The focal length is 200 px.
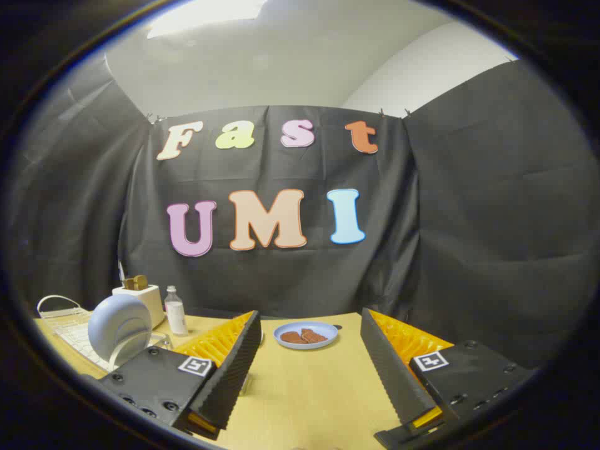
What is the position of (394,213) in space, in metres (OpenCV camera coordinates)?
(0.483, -0.072, 0.978)

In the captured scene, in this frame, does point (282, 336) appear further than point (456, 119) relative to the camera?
No

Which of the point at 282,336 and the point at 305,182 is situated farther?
the point at 305,182

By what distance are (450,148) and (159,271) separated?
170.9 cm

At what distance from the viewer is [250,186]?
1030 mm

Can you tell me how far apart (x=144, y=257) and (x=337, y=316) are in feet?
3.545

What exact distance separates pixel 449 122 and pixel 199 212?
57.48 inches

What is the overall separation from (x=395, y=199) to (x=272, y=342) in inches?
36.86

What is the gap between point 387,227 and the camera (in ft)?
3.143

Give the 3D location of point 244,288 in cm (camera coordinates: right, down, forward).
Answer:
(-27.5, 34.9, 92.4)

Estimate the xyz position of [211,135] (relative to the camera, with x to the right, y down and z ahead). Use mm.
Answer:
(-568, -649, 1099)

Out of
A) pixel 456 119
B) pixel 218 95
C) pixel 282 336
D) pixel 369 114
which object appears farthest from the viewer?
pixel 218 95

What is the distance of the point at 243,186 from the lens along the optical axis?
1028 mm

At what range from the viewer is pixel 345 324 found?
635mm

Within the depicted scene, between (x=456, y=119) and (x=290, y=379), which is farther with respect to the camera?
(x=456, y=119)

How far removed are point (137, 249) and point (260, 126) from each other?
1124 millimetres

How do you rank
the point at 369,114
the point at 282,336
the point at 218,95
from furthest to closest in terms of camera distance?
the point at 218,95
the point at 369,114
the point at 282,336

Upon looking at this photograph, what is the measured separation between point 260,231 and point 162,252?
1.905 feet

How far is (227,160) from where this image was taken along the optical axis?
1.061 metres

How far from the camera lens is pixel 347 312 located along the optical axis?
859 millimetres

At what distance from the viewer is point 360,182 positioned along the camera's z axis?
1051mm

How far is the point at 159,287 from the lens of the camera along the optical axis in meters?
0.883

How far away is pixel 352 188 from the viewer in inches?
40.99
